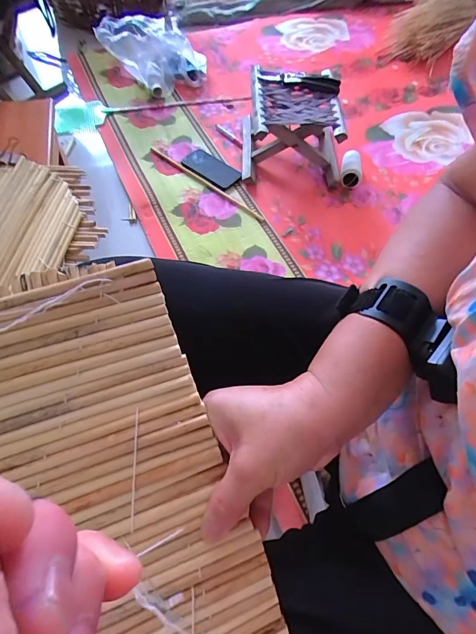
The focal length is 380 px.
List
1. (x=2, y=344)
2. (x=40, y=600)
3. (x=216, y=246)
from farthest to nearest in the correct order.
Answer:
(x=216, y=246)
(x=2, y=344)
(x=40, y=600)

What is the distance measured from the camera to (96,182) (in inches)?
41.12

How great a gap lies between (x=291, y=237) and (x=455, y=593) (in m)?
0.747

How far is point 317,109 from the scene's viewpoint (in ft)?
2.938

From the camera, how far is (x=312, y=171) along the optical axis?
3.350 ft

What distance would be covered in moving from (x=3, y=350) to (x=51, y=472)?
0.078 m

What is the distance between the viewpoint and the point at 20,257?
21.85 inches

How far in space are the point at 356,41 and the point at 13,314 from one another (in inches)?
62.84

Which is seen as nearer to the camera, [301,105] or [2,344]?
[2,344]

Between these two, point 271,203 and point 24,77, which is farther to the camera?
point 24,77

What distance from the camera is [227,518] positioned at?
22.1cm

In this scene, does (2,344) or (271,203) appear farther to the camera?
(271,203)

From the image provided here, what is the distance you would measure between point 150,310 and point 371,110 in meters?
1.192

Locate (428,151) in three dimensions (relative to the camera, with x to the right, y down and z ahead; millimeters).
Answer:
(542, -472, 1089)

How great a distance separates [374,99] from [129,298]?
1.268 m

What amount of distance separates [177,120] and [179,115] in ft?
0.088

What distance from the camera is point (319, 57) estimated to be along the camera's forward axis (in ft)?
4.235

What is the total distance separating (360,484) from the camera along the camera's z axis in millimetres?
318

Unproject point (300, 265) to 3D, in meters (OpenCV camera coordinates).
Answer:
(0.144, -0.119, 0.879)

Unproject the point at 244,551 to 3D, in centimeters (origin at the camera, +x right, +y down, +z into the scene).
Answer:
(0.4, 14.4, 23.5)

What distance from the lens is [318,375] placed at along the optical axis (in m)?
0.241

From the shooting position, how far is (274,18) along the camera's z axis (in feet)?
4.327

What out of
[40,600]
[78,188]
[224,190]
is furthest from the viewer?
[224,190]
